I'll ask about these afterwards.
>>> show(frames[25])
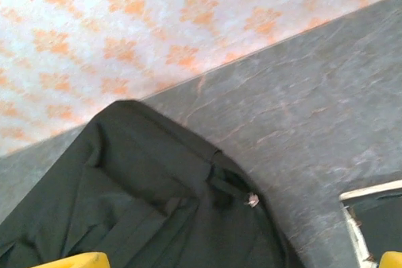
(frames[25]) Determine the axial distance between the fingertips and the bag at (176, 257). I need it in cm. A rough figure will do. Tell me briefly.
17 centimetres along the approach axis.
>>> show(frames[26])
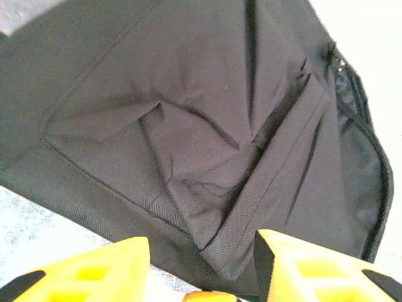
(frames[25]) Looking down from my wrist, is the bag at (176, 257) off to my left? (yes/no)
yes
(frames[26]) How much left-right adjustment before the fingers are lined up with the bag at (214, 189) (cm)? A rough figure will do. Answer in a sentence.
It's 1 centimetre to the right.
